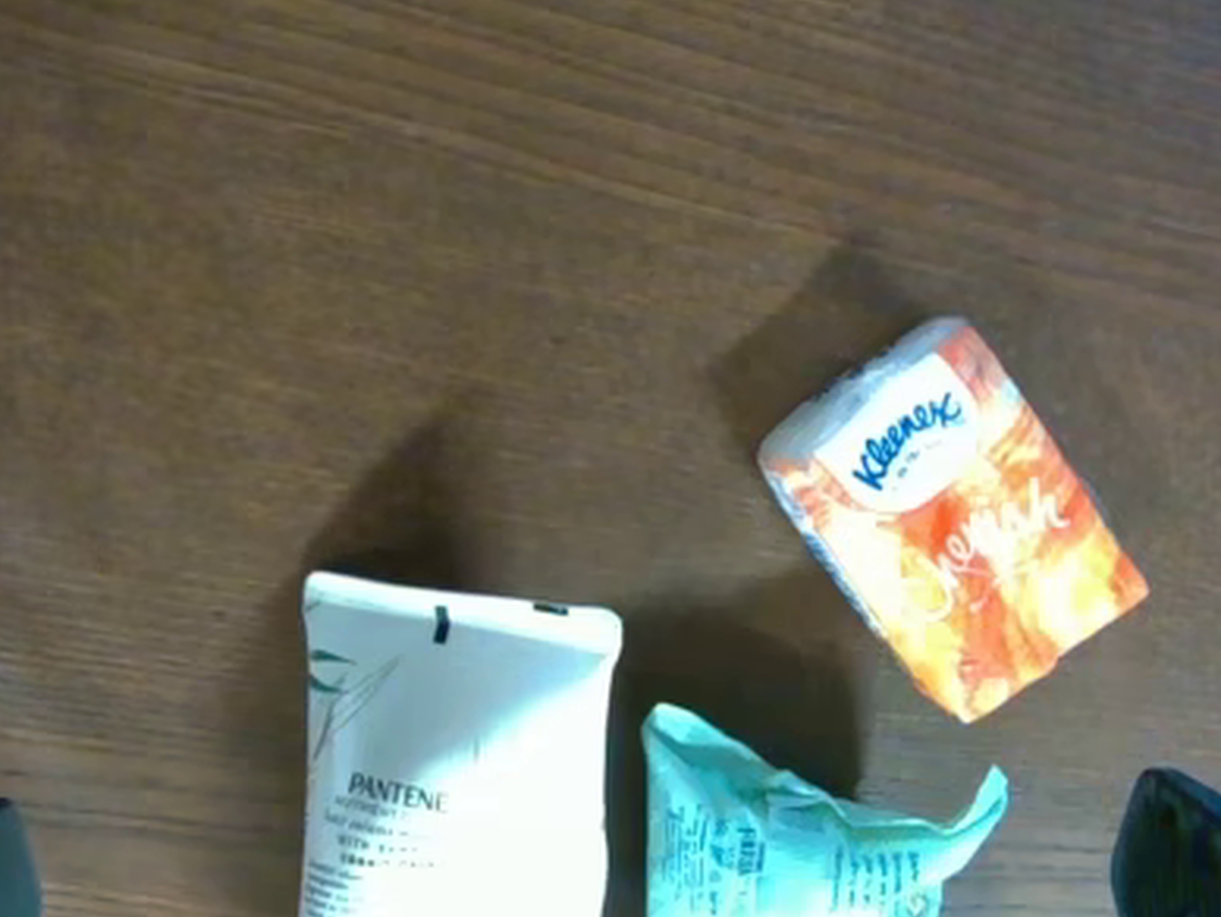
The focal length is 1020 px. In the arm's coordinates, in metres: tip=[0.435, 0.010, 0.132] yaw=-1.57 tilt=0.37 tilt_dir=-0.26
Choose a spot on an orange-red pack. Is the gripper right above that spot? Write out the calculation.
Orange-red pack: pixel (936, 500)
Spot straight below the gripper: (490, 606)
Error right in the picture ≈ 0.094 m
Error up in the picture ≈ 0.021 m
Picture right, in the arm's axes = (cos(yaw), sin(yaw)) = (cos(-1.57), sin(-1.57)) = (0.001, -1.000)
Picture up, in the arm's axes = (-sin(yaw), cos(yaw)) = (1.000, 0.001)
Move = error right × picture right + error up × picture up = 0.094 × (0.001, -1.000) + 0.021 × (1.000, 0.001) = (0.021, -0.094) m
Target = tip + move = (0.435, 0.010) + (0.021, -0.094) = (0.456, -0.084) m
Distance to move = √(0.021² + (-0.094)²) = 0.096 m
Lined up (within 0.02 m)? 0.096 ≥ 0.02, so no
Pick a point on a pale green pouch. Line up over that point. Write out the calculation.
Pale green pouch: pixel (795, 877)
Spot straight below the gripper: (490, 606)
Error right in the picture ≈ 0.060 m
Error up in the picture ≈ -0.053 m
Picture right, in the arm's axes = (cos(yaw), sin(yaw)) = (cos(-1.57), sin(-1.57)) = (0.001, -1.000)
Picture up, in the arm's axes = (-sin(yaw), cos(yaw)) = (1.000, 0.001)
Move = error right × picture right + error up × picture up = 0.060 × (0.001, -1.000) + (-0.053) × (1.000, 0.001) = (-0.053, -0.060) m
Target = tip + move = (0.435, 0.010) + (-0.053, -0.060) = (0.382, -0.050) m
Distance to move = √((-0.053)² + (-0.060)²) = 0.080 m
Already lined up (within 0.02 m)? 0.080 ≥ 0.02, so no
